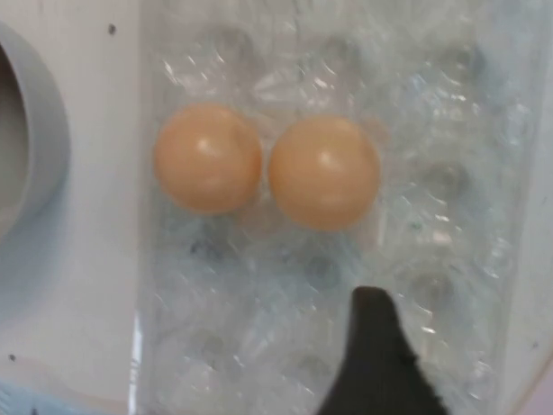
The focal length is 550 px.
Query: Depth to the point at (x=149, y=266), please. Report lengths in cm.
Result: approx. 29.3 cm
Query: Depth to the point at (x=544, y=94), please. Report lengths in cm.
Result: approx. 23.7 cm
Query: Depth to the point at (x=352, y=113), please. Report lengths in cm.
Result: approx. 25.2 cm
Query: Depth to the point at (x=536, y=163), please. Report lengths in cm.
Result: approx. 24.2 cm
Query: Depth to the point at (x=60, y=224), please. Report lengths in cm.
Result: approx. 30.6 cm
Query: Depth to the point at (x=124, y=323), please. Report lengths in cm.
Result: approx. 30.7 cm
